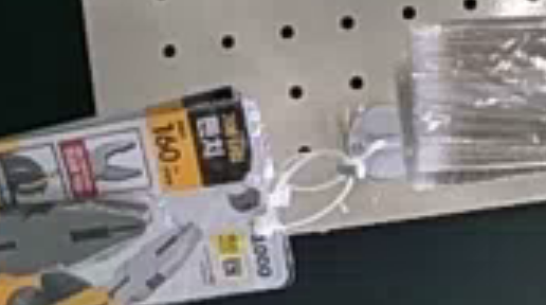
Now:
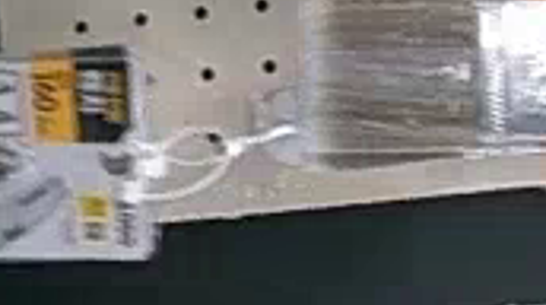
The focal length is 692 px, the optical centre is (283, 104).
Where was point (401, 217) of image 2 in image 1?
[486, 224]
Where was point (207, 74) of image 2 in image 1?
[296, 92]
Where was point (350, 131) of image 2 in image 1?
[467, 149]
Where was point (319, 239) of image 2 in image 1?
[406, 249]
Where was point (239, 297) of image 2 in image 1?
out of view
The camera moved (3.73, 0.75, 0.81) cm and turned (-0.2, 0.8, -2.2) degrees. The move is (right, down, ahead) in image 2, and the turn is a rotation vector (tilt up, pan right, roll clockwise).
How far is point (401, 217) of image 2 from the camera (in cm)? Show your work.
In image 1: (486, 224)
Lens distortion: small
Corrected for the turn = (486, 224) rotated by (0.2, -0.8, 2.2) degrees = (471, 229)
Parallax in x = 471 - 401 = 70 px
Pixels from centre = 471 - 283 = 188 px
Depth = (focal length * move right - pixels from centre * move ahead) / parallax = (692 * 3.73 - 188 * 0.81) / 70 = (2581.16 - 152.28) / 70 = 2428.88 / 70 = 34.7 cm
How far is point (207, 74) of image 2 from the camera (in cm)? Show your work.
In image 1: (296, 92)
Lens distortion: small
Corrected for the turn = (296, 92) rotated by (0.2, -0.8, 2.2) degrees = (287, 90)
Parallax in x = 287 - 207 = 80 px
Pixels from centre = 287 - 283 = 4 px
Depth = (focal length * move right - pixels from centre * move ahead) / parallax = (692 * 3.73 - 4 * 0.81) / 80 = (2581.16 - 3.24) / 80 = 2577.92 / 80 = 32.2 cm
